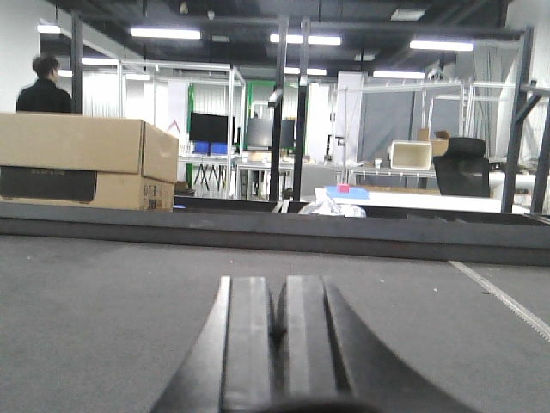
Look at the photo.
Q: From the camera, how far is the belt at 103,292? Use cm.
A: Approximately 67.7 centimetres.
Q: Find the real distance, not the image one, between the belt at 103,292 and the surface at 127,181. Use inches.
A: Close to 15.2 inches.
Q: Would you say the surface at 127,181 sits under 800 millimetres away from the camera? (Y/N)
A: N
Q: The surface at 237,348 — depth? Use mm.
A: 84 millimetres from the camera.
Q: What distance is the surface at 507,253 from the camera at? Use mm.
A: It's roughly 952 millimetres from the lens.
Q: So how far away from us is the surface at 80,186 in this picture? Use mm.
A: Maybe 1015 millimetres.
